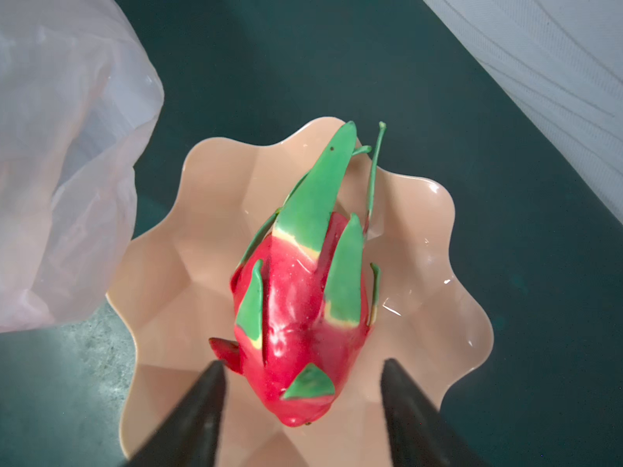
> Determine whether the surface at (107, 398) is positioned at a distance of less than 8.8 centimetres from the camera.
No
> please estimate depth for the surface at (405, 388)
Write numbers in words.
Eight centimetres
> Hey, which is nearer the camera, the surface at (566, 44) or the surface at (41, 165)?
The surface at (41, 165)
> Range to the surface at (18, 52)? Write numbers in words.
Nine centimetres
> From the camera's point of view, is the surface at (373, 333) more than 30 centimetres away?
No
